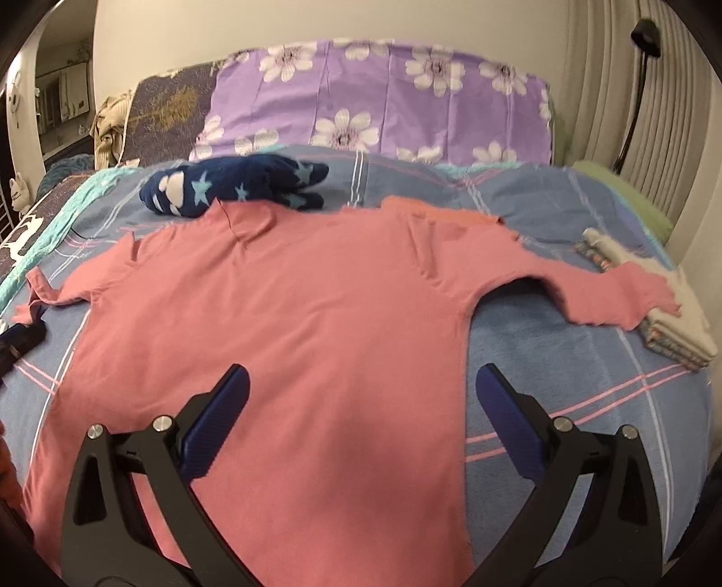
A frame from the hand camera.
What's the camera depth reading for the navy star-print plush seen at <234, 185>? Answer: 0.333 m
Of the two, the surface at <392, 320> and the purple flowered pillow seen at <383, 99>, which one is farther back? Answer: The purple flowered pillow seen at <383, 99>
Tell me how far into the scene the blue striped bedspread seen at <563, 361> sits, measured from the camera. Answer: 0.196 m
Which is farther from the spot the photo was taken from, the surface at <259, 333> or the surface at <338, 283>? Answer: The surface at <338, 283>
